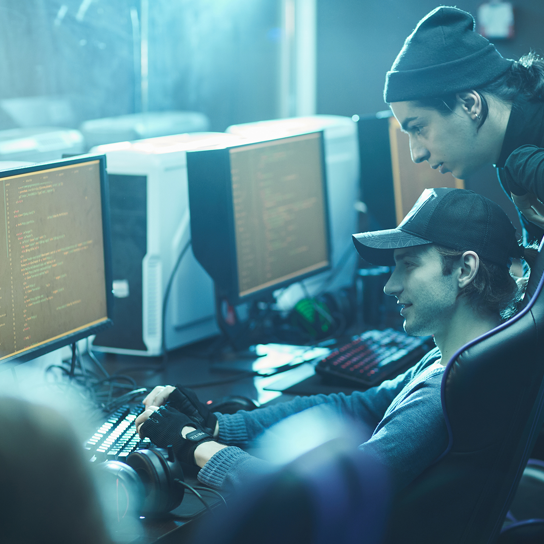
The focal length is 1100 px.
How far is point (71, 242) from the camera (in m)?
2.04
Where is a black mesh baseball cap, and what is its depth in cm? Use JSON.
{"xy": [448, 228], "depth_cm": 187.3}
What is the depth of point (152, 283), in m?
2.37
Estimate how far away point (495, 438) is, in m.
1.60
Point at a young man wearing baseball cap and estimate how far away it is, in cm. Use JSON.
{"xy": [407, 403], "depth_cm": 178.7}
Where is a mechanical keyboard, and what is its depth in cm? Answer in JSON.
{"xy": [374, 356], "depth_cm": 232.2}
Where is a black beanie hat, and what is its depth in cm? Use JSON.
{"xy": [443, 58], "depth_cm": 188.9}
